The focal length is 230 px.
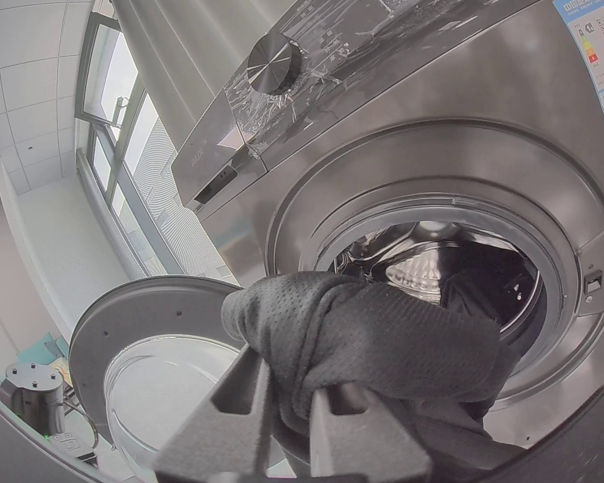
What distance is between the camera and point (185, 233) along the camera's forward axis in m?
2.057

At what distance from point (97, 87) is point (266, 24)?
2501mm

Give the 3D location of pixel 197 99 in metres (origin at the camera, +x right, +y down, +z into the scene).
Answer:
(-0.467, -0.626, 0.844)

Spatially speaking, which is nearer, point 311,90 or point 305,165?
point 311,90

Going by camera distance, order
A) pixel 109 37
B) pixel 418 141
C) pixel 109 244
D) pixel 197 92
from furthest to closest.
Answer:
pixel 109 244, pixel 109 37, pixel 197 92, pixel 418 141

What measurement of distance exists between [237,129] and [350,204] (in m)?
0.151

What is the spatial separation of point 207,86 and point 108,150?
90.11 inches

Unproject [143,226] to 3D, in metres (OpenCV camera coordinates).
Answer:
(-1.773, -0.116, 2.239)

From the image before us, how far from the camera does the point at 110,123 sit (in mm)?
1712

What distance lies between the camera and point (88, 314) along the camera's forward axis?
0.864ft

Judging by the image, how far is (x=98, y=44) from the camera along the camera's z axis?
1111mm

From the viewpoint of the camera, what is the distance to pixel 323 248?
27.4cm

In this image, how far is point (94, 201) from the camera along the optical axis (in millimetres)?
2546

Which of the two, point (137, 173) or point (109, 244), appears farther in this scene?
point (109, 244)

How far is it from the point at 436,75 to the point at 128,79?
2.375m

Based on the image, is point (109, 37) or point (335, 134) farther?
point (109, 37)

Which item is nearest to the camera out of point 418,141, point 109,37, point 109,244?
point 418,141

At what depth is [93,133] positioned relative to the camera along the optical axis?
2147 mm

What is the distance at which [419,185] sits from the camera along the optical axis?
18.9 cm

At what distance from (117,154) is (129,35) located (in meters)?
1.600

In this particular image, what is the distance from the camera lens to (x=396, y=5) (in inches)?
4.10

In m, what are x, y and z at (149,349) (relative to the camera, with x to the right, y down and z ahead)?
(-0.216, 0.166, 0.284)

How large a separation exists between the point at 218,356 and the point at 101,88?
3044mm
